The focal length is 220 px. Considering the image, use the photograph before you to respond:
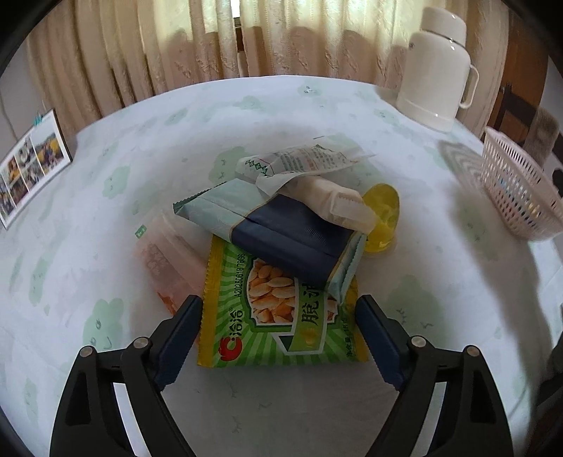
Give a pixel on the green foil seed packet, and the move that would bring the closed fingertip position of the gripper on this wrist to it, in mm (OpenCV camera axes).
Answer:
(277, 316), offset (-1, 4, -28)

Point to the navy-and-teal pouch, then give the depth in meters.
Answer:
(281, 239), 0.116 meters

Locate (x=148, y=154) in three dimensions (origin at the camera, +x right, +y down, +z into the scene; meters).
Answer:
(-0.172, -0.109, 0.228)

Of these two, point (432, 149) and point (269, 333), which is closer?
point (269, 333)

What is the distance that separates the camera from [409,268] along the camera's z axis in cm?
13.1

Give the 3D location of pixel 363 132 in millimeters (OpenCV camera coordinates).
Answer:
(107, -138, 241)

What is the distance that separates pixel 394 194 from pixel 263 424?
151 millimetres

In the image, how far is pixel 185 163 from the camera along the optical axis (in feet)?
0.679

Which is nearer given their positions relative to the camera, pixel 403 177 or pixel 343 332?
pixel 343 332

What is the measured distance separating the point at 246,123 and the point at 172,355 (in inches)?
10.60

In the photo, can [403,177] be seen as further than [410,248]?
Yes

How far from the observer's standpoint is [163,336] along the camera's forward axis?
0.240 ft

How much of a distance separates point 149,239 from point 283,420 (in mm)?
157

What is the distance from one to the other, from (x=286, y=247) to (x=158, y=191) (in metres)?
0.150

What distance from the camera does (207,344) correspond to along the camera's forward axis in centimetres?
9.8

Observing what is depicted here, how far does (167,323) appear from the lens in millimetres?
82

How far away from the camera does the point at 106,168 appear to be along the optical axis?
0.737 feet

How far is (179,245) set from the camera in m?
0.146

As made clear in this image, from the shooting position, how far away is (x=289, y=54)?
59.5 centimetres
